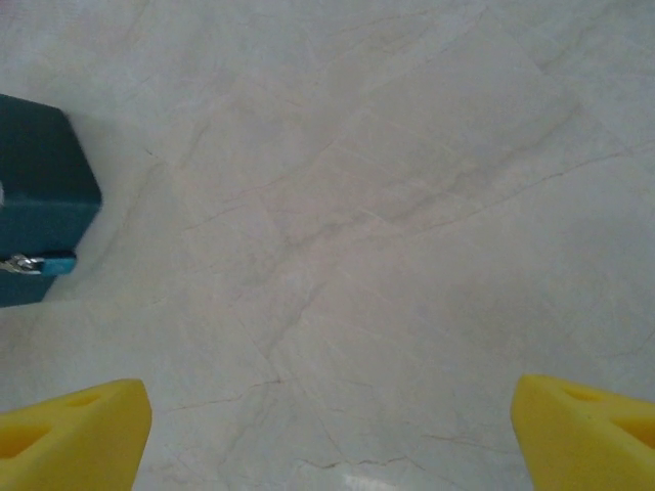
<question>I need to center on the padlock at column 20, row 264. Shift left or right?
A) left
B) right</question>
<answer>A) left</answer>
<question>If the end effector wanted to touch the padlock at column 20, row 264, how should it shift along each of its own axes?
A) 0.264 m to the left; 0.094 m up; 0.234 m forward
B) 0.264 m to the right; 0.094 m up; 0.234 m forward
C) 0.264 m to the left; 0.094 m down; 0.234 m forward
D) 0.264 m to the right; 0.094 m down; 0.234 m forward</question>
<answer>C) 0.264 m to the left; 0.094 m down; 0.234 m forward</answer>
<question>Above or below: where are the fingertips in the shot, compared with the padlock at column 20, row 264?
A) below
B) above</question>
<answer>A) below</answer>
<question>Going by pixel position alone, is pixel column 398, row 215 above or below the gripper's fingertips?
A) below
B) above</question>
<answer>B) above</answer>
